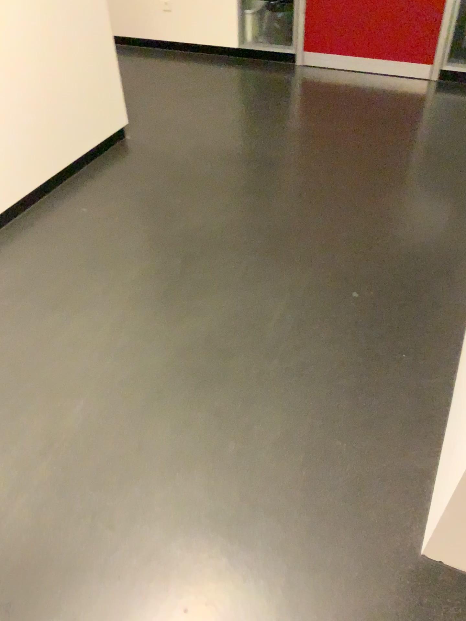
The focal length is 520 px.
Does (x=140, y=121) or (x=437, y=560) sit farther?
(x=140, y=121)

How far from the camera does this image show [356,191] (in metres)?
2.60

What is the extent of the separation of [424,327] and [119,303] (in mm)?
1162

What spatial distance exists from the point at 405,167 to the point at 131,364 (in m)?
1.86

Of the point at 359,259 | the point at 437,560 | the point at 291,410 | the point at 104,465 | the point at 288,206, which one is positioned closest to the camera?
the point at 437,560

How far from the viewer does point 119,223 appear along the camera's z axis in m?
2.46

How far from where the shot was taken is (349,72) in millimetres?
3771

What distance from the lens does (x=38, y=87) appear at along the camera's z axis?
2402 mm

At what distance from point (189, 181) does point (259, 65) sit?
6.00 feet

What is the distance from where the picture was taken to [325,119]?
3.25m

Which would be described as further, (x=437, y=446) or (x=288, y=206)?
(x=288, y=206)

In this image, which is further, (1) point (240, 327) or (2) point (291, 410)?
(1) point (240, 327)

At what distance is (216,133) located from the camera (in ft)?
10.4

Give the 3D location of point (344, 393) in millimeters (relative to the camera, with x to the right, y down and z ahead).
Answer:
(365, 289, 1679)

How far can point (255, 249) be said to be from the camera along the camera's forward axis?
89.5 inches

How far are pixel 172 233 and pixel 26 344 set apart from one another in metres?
0.84

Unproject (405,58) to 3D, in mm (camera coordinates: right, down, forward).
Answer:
(1211, -1717, 3619)

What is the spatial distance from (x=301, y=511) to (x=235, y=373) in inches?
20.5

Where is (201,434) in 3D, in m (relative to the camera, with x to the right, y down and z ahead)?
(-0.09, 0.40, 1.59)

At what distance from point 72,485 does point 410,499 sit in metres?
0.94

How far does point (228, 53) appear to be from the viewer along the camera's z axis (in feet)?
13.8

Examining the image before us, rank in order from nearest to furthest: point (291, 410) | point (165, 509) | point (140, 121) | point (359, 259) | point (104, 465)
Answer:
point (165, 509), point (104, 465), point (291, 410), point (359, 259), point (140, 121)

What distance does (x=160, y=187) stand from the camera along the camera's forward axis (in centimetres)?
271
